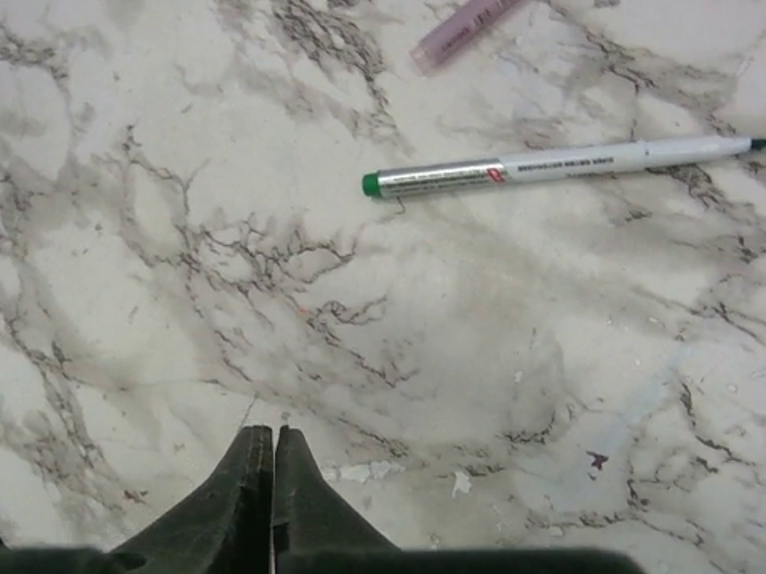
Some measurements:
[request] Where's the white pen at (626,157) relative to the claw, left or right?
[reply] Right
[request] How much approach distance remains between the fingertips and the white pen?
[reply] 10.5 centimetres
